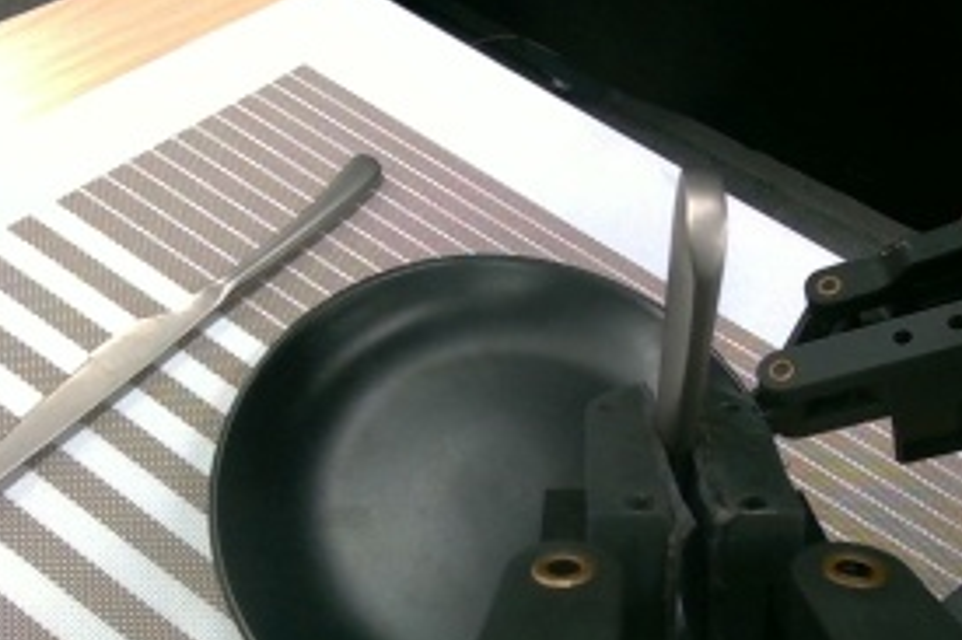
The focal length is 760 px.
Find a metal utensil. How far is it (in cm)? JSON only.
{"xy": [694, 281], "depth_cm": 8.1}
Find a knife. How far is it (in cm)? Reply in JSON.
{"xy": [155, 333], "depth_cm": 30.4}
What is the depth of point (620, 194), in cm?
41.5
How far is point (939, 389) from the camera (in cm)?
15.5
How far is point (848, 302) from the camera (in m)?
0.159
